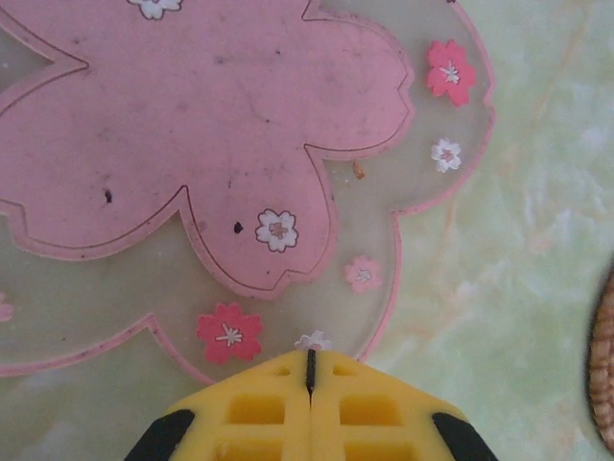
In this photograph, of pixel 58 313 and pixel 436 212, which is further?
pixel 436 212

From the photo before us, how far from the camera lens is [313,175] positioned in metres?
0.095

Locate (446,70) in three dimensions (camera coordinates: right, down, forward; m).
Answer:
(0.040, -0.046, 0.107)

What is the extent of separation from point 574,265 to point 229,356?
0.122 metres

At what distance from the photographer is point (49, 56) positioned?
7.3 centimetres

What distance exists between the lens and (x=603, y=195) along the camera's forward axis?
13.6cm

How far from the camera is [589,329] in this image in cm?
13.7

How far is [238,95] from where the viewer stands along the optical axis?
8.7 centimetres

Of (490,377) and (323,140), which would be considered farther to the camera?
(490,377)

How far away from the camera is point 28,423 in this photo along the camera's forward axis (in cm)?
7.6

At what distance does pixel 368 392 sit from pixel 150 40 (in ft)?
0.275

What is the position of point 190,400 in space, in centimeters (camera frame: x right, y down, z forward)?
(-2.1, 3.0, 6.7)

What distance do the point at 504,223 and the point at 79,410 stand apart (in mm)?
125

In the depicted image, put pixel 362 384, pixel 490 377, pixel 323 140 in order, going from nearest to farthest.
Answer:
pixel 362 384 → pixel 323 140 → pixel 490 377

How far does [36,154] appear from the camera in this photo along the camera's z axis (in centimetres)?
7.4

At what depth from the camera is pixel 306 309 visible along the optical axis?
96 millimetres

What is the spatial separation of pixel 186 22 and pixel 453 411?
93mm

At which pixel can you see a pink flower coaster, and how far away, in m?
(193,144), 0.084 m
